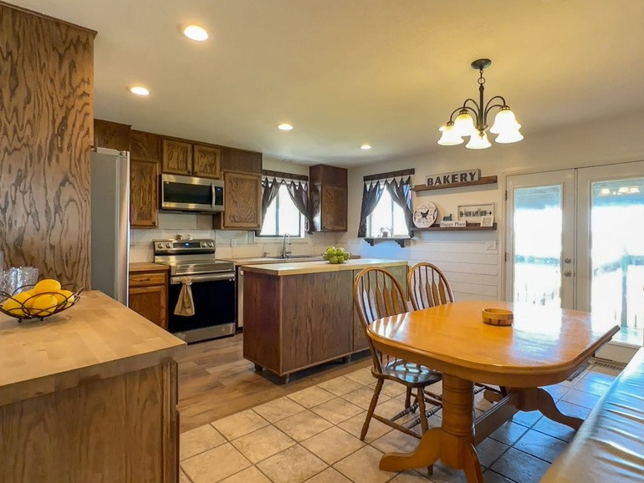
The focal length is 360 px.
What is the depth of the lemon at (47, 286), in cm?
128.2
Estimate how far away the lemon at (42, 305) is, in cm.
122.3
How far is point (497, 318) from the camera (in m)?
1.853
